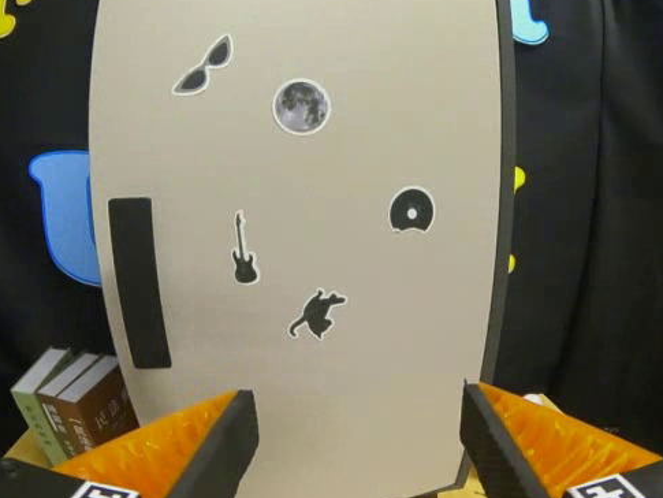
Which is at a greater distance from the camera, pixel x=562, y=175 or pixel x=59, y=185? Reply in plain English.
Pixel x=562, y=175 is more distant.
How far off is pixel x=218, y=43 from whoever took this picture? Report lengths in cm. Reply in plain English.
The camera is 23.6 cm from pixel x=218, y=43.
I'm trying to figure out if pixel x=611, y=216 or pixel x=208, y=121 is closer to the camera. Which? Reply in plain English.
It looks like pixel x=208, y=121 is nearer.
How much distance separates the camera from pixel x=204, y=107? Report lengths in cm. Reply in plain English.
Close to 24.6 cm.
